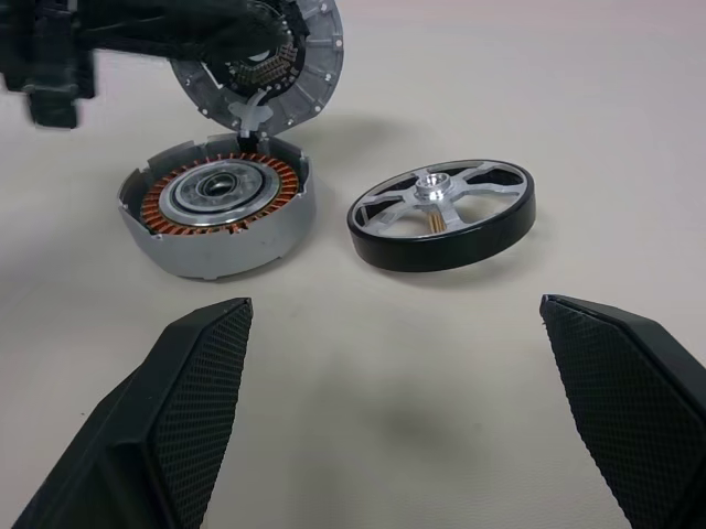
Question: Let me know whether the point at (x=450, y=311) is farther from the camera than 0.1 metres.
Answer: yep

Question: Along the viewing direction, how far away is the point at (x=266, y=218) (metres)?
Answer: 0.187 metres

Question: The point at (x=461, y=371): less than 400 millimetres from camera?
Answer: yep

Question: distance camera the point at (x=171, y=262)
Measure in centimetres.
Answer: 19.3 centimetres

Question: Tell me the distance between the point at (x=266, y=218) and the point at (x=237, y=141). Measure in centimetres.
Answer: 7.7 centimetres

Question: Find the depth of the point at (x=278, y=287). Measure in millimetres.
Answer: 192 millimetres

